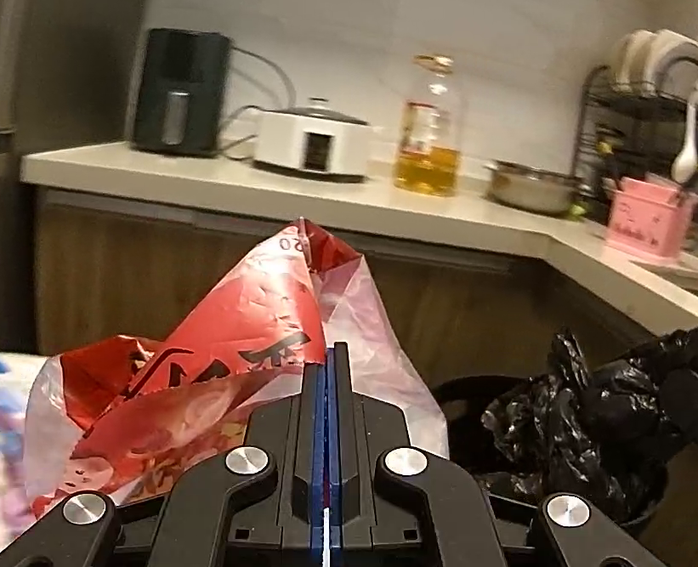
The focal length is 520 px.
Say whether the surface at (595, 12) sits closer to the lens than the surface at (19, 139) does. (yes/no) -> no
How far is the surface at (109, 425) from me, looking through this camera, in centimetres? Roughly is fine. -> Depth: 13cm.
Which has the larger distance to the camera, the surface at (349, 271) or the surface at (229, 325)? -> The surface at (349, 271), I'd say.
